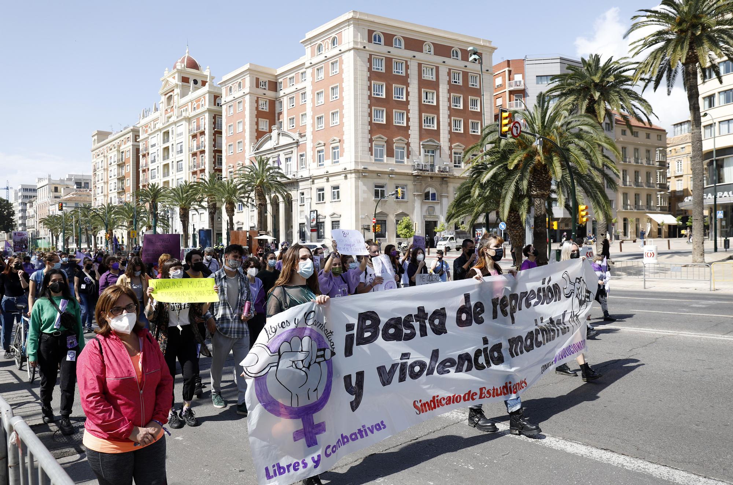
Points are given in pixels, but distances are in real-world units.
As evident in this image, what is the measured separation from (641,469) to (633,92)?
98.7ft

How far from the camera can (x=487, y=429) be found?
17.8 feet

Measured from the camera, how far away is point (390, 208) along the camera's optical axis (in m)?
56.2

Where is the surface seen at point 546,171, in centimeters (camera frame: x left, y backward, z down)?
(-750, -2269, -295)

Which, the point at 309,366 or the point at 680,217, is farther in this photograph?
the point at 680,217

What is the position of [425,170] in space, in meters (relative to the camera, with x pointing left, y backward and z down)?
(-6.24, -57.44, -7.56)

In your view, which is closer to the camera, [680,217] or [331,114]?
[331,114]

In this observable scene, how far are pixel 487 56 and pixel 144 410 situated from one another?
2534 inches

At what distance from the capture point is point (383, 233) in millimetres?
56062

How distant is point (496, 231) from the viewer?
59125 mm

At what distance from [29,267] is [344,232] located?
12.6 meters

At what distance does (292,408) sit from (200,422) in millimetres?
2377

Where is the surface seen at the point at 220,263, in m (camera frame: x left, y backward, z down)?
(3.60, -13.41, 0.53)

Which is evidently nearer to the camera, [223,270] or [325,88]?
[223,270]

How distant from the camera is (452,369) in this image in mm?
5324

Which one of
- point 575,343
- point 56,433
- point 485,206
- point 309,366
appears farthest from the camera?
point 485,206

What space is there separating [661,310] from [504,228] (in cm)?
2328

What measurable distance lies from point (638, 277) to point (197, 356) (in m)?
23.8

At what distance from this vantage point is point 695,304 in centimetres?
1530

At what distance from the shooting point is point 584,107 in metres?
30.5

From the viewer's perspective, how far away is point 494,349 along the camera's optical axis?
5695 millimetres

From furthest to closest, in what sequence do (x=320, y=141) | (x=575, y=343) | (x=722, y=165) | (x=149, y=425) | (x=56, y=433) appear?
(x=320, y=141) → (x=722, y=165) → (x=575, y=343) → (x=56, y=433) → (x=149, y=425)

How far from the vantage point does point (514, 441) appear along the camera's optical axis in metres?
5.17
